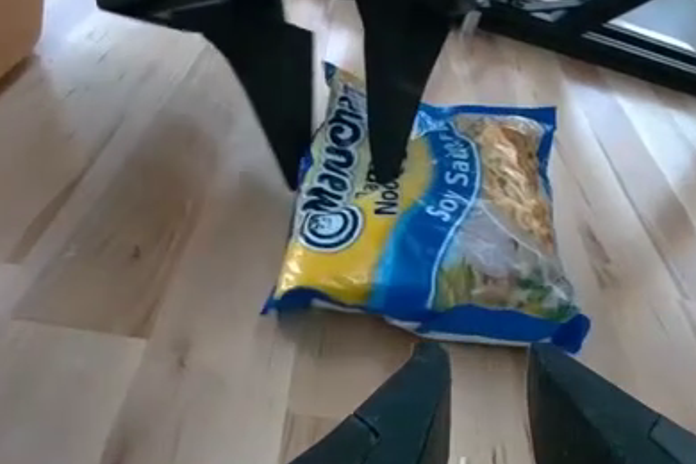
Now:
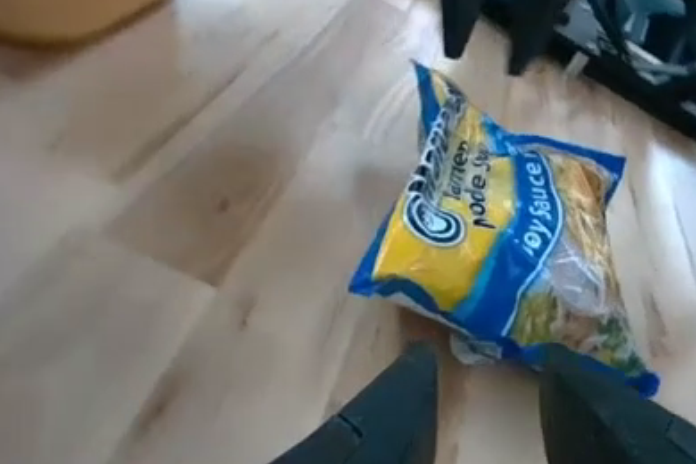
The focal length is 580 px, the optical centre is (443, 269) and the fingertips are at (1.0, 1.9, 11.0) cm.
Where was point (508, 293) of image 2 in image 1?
[421, 272]
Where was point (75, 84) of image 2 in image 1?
out of view
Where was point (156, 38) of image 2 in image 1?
[26, 103]
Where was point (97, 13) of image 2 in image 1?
out of view
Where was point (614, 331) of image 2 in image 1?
[537, 282]
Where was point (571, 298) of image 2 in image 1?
[486, 261]
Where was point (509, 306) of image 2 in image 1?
[426, 283]
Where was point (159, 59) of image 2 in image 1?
[34, 125]
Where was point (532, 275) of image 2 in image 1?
[443, 248]
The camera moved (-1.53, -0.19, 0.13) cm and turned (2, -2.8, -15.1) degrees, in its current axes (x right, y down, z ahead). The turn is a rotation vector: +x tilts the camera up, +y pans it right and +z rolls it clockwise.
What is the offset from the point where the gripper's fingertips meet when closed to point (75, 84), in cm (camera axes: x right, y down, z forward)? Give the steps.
Same point in image 1: out of view, so can't triangulate
Depth by eye ≈ 20.6 cm
Right of the camera ≈ -13.2 cm
Down from the camera ≈ -6.7 cm
From the fingertips = (right, down, depth) − fingertips = (-13.2, -6.7, 20.6) − (1.0, 1.9, 11.0) = (-14.2, -8.6, 9.6) cm
Would the fingertips close on that exact spot? no
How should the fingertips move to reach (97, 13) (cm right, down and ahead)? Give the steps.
Same point in image 1: out of view, so can't triangulate
Depth by eye ≈ 21.5 cm
Right of the camera ≈ -13.0 cm
Down from the camera ≈ -9.6 cm
From the fingertips = (right, down, depth) − fingertips = (-13.0, -9.6, 21.5) − (1.0, 1.9, 11.0) = (-14.0, -11.5, 10.5) cm
Would the fingertips close on that exact spot? no
